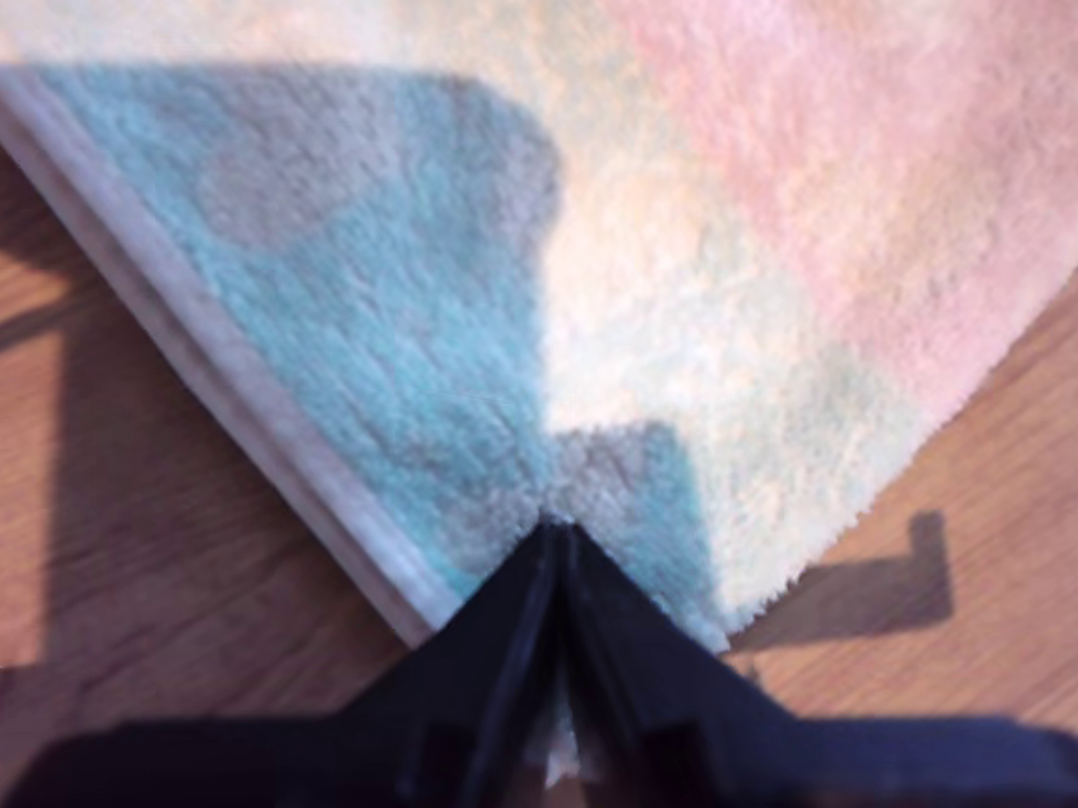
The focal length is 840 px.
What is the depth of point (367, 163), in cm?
12.2
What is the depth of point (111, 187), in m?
0.114
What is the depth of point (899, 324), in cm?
13.4
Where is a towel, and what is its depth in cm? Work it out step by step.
Location: (624, 223)
Edge pixels: (111, 279), (1065, 279)
Size in the image = 1065 - 111 = 954 px
Actual size ≈ 14.7 cm
Distance = focal length × actual size / size in the image = 840 × 14.7 / 954 = 12.9 cm
